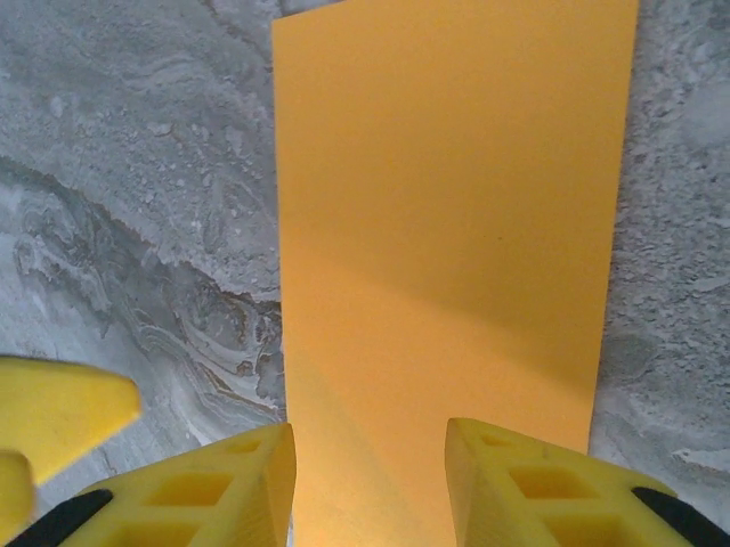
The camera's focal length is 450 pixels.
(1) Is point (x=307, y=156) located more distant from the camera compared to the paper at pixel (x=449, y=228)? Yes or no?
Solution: yes
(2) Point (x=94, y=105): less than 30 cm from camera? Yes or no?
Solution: yes
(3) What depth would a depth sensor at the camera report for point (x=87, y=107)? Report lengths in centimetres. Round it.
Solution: 20 cm
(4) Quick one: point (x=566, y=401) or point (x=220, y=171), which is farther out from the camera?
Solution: point (x=220, y=171)
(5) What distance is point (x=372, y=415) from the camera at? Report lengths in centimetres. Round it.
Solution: 14 cm
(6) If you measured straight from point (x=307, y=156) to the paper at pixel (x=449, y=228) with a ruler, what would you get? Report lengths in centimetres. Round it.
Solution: 5 cm
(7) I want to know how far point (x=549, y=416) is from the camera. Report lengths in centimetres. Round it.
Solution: 11 cm
